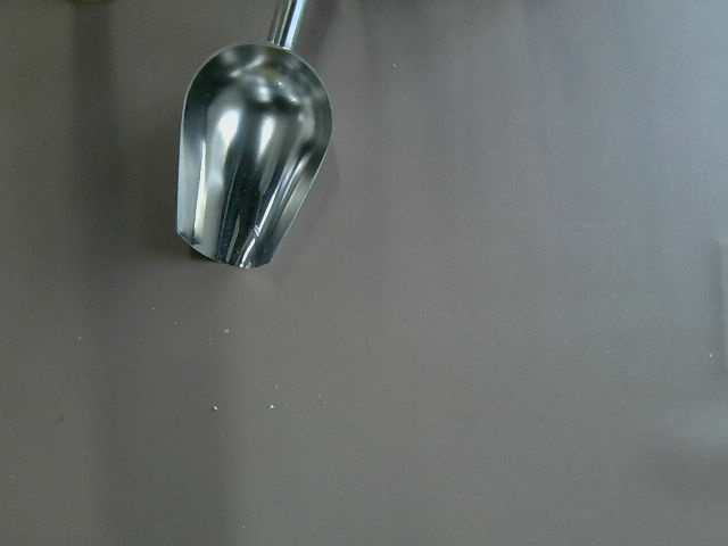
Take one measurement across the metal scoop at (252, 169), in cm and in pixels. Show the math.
Actual span ≈ 14.6 cm
Edge pixels: (246, 268), (262, 43)
Apparent span = √((262 − 246)² + (268 − 43)²) = 226 px
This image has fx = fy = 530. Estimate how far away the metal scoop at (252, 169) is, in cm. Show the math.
Distance = focal length × actual span ÷ apparent span = 530 × 14.6 ÷ 226 = 34.2 cm
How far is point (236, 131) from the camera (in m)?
0.353
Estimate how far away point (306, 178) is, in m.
0.354
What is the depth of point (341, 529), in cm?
38.1
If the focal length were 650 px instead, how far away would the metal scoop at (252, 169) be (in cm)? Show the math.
Distance = focal length × actual span ÷ apparent span = 650 × 14.6 ÷ 226 = 42.0 cm
